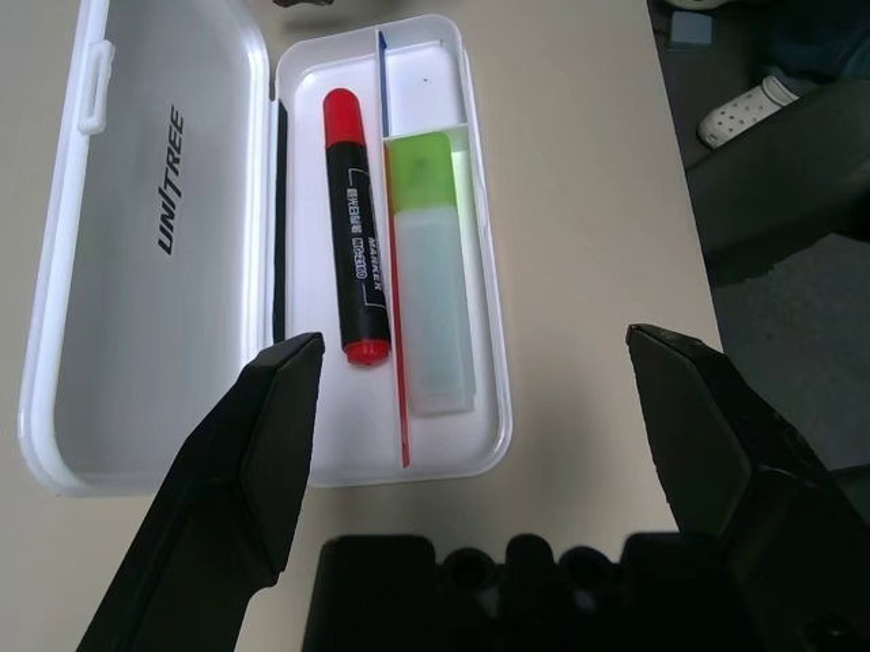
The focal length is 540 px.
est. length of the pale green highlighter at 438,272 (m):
0.112
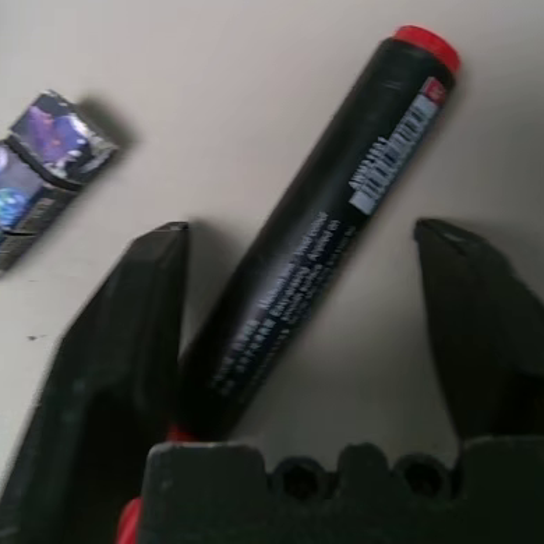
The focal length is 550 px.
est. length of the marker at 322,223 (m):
0.094
